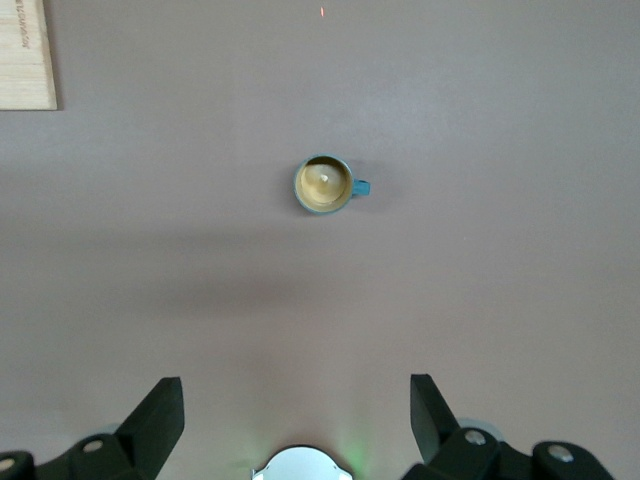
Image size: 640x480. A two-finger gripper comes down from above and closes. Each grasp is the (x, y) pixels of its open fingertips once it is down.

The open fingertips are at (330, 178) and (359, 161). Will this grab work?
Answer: Yes

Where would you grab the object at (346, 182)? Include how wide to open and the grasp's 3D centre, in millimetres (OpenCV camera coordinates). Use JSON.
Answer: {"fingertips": [[338, 183], [375, 190]], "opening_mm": 60, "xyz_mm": [54, -86, 610]}

